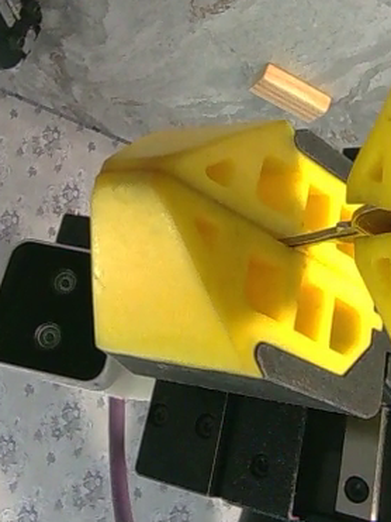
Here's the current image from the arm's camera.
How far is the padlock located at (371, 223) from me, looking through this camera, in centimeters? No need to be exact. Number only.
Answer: 8
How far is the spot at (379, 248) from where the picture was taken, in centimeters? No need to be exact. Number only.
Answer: 8
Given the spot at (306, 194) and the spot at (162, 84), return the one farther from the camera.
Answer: spot at (162, 84)
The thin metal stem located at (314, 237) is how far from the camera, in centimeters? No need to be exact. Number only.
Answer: 10
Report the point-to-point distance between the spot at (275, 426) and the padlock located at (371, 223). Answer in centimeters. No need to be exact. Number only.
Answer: 7
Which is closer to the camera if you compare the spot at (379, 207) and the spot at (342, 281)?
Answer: spot at (379, 207)
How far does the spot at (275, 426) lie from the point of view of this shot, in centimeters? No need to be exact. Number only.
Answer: 14
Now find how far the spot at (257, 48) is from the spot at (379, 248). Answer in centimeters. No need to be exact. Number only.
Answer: 37
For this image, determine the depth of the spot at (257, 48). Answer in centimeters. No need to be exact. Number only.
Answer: 42
